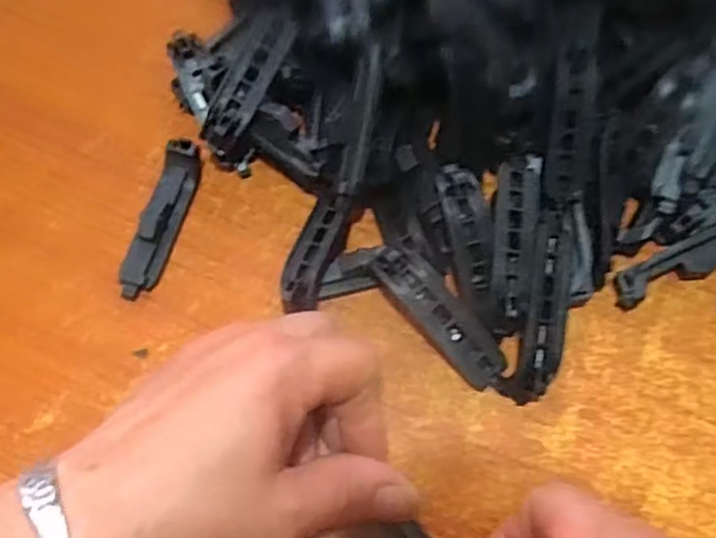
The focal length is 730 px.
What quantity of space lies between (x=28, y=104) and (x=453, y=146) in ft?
0.70

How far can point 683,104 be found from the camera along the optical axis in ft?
1.01

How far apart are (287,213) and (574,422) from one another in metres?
0.16

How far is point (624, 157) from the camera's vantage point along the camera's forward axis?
323mm

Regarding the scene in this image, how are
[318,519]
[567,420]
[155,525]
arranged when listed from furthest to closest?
[567,420] > [318,519] > [155,525]

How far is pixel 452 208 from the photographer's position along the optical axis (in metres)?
0.31

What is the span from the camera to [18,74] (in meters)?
0.38

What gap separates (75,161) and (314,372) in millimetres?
187

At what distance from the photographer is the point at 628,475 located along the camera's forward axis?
0.29m

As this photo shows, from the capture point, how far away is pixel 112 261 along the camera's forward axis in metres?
0.33

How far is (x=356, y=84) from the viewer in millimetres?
309

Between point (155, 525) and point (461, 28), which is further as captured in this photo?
point (461, 28)

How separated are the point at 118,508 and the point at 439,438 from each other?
13.8cm

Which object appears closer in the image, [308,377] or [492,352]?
[308,377]

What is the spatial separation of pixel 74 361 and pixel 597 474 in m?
0.22

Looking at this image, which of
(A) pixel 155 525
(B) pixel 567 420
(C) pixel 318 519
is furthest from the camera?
(B) pixel 567 420

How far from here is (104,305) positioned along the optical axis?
1.066 feet

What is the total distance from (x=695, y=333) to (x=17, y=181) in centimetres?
31.7

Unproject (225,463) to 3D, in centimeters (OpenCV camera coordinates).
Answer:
(-3.9, 5.7, 21.5)

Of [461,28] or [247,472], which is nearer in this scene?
[247,472]

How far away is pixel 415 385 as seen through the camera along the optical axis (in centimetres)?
30.9

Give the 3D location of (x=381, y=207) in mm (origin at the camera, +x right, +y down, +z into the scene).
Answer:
(11, -28, 333)

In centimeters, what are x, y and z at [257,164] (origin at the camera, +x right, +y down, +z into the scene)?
(-4.8, -5.0, 35.3)
